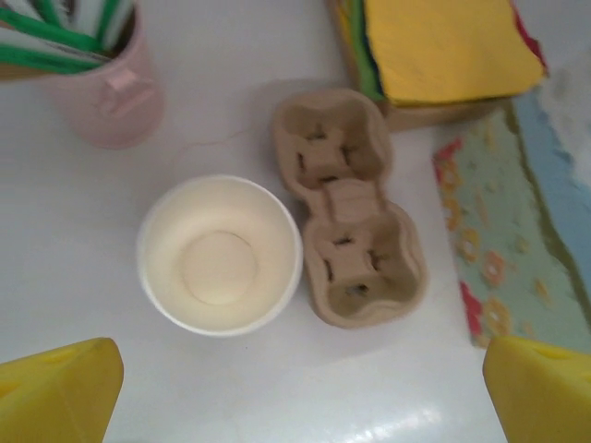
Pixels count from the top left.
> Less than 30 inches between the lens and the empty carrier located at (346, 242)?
Yep
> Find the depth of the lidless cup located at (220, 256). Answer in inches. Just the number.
11.7
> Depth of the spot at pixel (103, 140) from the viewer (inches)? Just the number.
12.7
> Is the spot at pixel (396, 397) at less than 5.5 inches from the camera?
Nope
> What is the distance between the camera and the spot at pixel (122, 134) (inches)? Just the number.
12.4
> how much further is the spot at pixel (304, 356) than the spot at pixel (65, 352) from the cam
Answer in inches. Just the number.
9.9
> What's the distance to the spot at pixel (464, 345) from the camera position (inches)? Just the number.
14.5
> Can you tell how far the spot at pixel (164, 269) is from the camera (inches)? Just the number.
8.2
